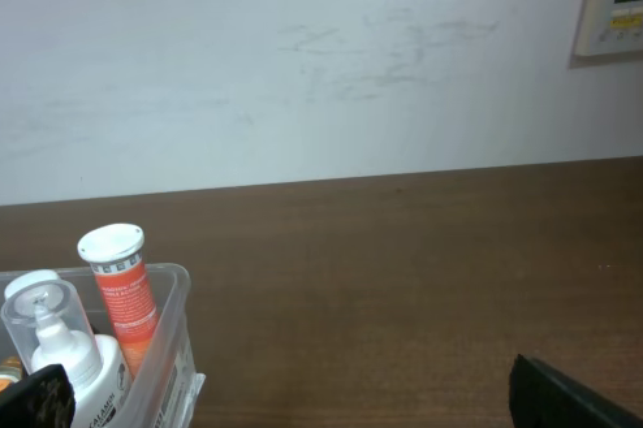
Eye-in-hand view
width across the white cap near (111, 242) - 1.3 in
